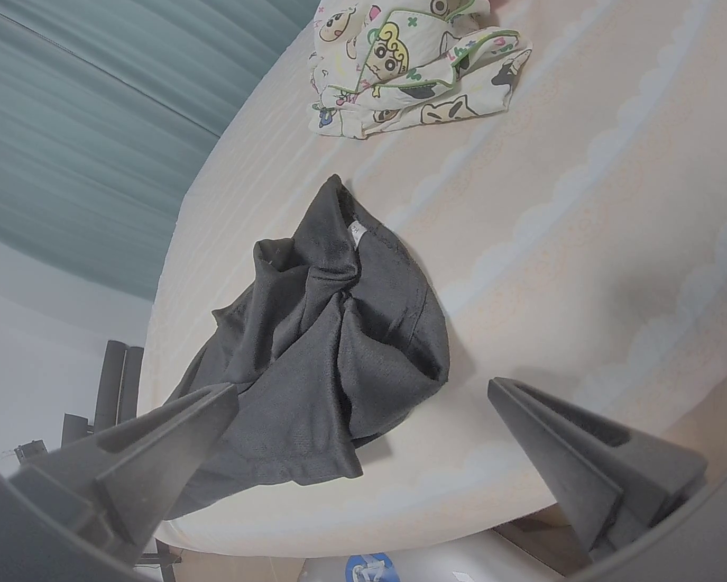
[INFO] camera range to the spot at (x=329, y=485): 16.0 cm
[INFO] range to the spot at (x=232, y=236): 41.7 cm
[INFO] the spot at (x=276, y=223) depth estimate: 31.5 cm
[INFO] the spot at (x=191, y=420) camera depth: 6.6 cm
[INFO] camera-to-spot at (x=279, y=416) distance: 16.6 cm
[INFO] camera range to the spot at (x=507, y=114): 14.2 cm
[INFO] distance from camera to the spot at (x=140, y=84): 92.4 cm
